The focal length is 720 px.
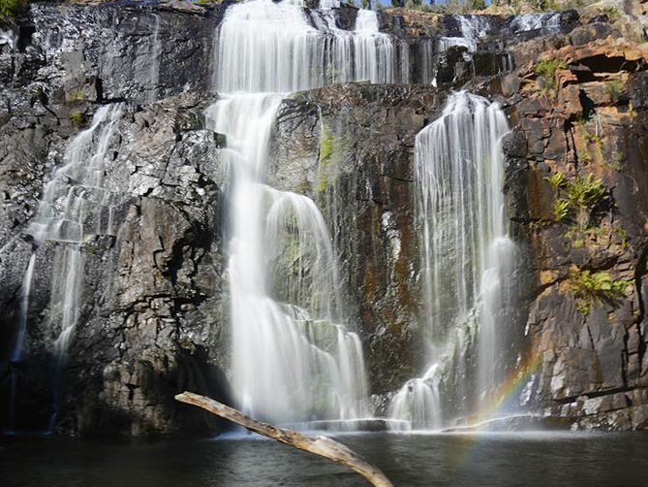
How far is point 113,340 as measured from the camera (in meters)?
15.0

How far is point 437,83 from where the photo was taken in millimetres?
20836

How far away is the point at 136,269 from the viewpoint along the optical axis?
615 inches

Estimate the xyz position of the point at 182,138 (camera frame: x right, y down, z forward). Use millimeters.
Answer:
(-3534, -2629, 18056)

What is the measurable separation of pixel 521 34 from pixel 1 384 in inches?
715

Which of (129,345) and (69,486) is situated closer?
(69,486)

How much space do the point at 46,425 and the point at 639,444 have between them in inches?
442

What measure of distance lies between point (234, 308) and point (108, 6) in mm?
12413

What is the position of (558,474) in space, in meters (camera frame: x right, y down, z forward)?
(3.34, 3.29, 10.23)

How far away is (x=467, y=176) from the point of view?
55.4 feet

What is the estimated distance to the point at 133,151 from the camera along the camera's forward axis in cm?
1823

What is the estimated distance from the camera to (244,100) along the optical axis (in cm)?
1931

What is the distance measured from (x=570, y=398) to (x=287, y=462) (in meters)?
6.74

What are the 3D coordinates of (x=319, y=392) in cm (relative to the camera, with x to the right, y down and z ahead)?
(-10, 316, 1532)

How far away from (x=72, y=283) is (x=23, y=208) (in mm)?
2985

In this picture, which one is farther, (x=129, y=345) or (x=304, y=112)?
(x=304, y=112)

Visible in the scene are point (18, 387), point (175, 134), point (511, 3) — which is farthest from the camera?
point (511, 3)

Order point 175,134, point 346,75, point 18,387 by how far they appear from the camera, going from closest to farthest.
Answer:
1. point 18,387
2. point 175,134
3. point 346,75

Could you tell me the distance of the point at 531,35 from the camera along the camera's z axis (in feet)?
75.1

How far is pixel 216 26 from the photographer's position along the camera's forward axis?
2310cm

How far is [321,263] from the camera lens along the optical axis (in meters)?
16.4

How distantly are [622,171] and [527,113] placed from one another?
2579 mm

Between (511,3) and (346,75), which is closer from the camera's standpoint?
(346,75)
